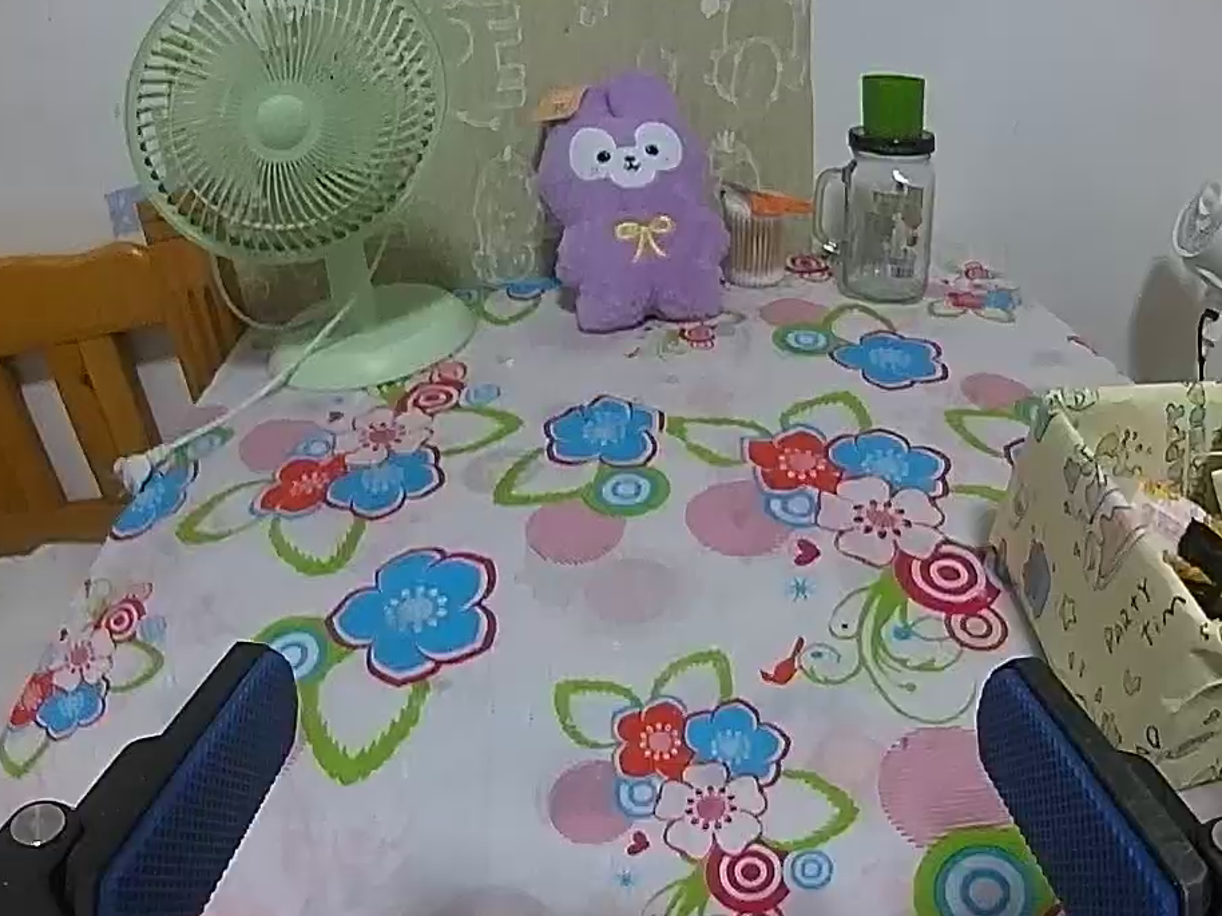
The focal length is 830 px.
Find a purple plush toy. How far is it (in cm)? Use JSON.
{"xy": [626, 183], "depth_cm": 63.2}
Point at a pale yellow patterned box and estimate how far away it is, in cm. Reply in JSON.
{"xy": [1206, 697], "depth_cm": 20.9}
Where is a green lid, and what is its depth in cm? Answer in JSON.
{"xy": [893, 99], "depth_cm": 59.9}
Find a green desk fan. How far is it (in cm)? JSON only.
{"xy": [285, 94], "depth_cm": 44.8}
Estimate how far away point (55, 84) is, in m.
0.60
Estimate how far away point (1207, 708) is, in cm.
21.3
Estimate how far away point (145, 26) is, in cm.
59.7
